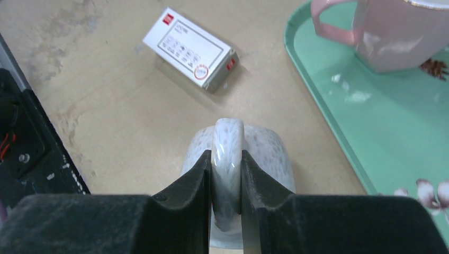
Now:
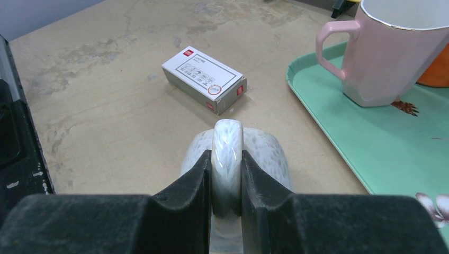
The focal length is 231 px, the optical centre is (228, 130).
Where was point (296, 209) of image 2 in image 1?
on the gripper
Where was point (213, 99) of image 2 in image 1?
[201, 84]
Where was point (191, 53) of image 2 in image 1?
[172, 19]
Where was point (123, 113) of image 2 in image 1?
[119, 97]
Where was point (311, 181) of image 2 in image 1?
[307, 167]
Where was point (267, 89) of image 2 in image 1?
[264, 54]
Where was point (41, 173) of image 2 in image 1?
[68, 165]
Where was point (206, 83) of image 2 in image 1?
[191, 63]
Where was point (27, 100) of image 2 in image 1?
[32, 88]
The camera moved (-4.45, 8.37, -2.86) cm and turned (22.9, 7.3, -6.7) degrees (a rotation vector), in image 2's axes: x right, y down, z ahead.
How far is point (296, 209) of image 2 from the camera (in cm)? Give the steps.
In image 1: it moves with the camera, so can't triangulate
Estimated depth ≈ 3.3 cm
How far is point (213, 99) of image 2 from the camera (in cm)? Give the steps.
In image 1: (201, 84)
Lens distortion: small
Corrected for the turn = (201, 84) rotated by (-22.9, -7.3, 6.7) degrees = (170, 173)
Disparity in y = 173 − 99 = 74 px
Pixels from centre = 173 − 130 = 43 px
Depth = (focal length × move down − pixels from centre × move ahead) ÷ disparity = (231 × 8.37 − 43 × (-2.86)) ÷ 74 = (1933.47 − (-122.98)) ÷ 74 = 2056.45 ÷ 74 = 27.8 cm
